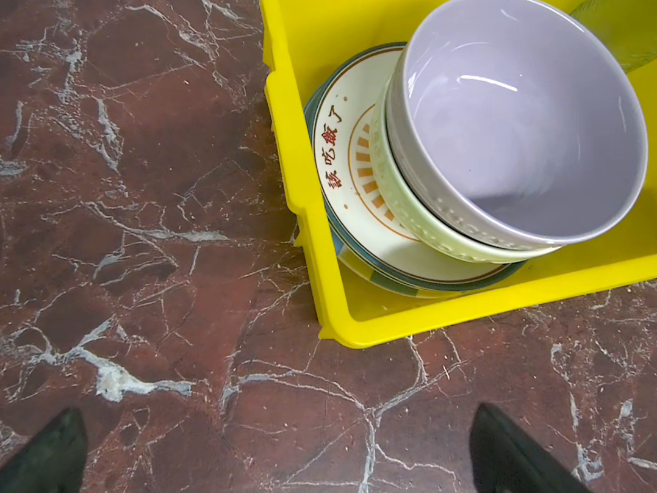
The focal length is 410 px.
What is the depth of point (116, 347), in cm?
29.6
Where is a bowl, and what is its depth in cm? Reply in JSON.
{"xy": [512, 108], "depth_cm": 29.9}
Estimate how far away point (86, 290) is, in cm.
30.7
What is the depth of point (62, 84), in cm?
36.1
